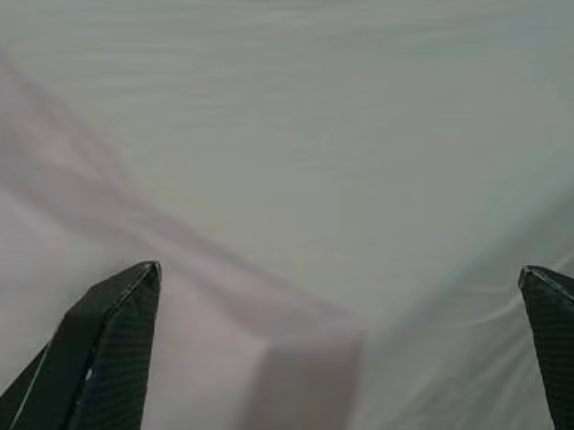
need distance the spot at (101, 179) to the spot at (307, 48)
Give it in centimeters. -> about 19.7 centimeters
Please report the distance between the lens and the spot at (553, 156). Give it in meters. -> about 0.371 meters
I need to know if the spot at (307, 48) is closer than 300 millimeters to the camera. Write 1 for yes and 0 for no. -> 0
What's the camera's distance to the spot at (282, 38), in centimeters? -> about 44.4 centimeters
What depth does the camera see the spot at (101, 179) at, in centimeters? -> about 30.2 centimeters
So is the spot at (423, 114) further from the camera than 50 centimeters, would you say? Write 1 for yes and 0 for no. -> 0
